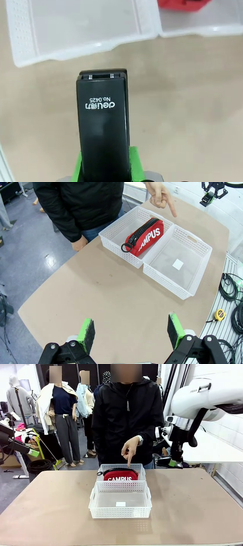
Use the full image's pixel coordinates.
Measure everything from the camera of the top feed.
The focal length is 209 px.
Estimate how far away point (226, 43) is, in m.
0.364
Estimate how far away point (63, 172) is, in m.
0.395
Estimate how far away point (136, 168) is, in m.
0.118
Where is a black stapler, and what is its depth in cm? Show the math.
Position in the image: (104, 141)
Opposite edges: (81, 155), (129, 153)
Apparent span = √((129 − 81)² + (155 − 153)²) = 48 px
True span ≈ 2.6 cm
Depth = focal length × true span ÷ apparent span = 209 × 2.6 ÷ 48 = 11.3 cm
